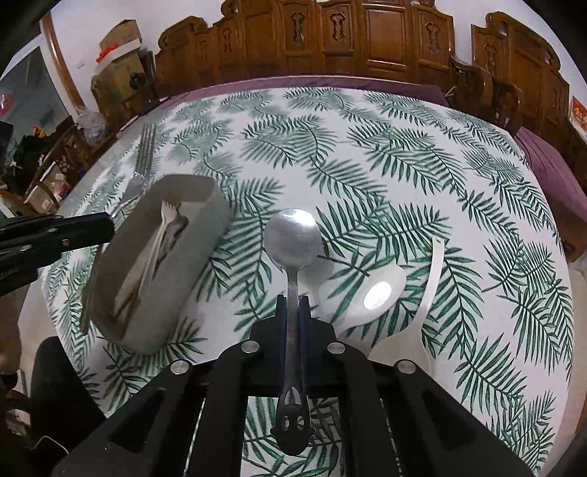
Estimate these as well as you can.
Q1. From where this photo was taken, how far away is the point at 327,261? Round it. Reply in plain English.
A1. The point at 327,261 is at a depth of 22 centimeters.

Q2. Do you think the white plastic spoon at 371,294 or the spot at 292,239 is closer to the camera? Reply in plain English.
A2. The nearer to the camera, of the white plastic spoon at 371,294 and the spot at 292,239, is the spot at 292,239.

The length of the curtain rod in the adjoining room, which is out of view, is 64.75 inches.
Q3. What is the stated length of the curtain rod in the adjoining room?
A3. The stated length of the curtain rod is 64.75 inches.

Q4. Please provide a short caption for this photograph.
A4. Robotic gripper above utensils on a table

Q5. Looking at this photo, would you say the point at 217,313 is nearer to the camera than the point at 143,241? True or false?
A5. True.

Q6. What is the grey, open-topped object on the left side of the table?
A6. It is a grey box holding several utensils.

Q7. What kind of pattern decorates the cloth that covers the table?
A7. The cloth has a pattern of green leaves on a white background.

